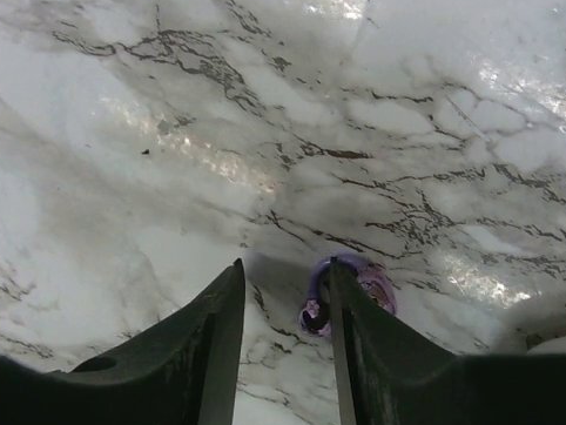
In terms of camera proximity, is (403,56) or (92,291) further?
(92,291)

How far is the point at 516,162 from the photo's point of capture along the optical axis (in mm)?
128

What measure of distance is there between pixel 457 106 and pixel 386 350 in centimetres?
7.8

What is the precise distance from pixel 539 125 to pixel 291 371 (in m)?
0.115

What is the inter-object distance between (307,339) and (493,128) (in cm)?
9.2

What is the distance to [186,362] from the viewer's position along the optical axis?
3.27 inches

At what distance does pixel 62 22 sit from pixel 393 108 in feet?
0.342

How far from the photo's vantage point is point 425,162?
0.438ft

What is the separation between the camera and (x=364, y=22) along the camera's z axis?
0.411 feet

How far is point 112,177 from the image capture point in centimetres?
15.8

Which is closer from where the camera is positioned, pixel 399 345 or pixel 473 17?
pixel 399 345

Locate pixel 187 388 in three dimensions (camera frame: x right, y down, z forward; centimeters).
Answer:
(-1.7, 3.2, 8.4)

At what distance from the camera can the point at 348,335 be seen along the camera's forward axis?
4.11 inches

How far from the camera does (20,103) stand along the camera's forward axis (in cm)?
15.7

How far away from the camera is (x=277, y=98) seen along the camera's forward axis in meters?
0.137

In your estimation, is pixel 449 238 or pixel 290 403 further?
pixel 290 403

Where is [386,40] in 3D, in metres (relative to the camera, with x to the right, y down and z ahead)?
(0.029, -0.047, 0.125)
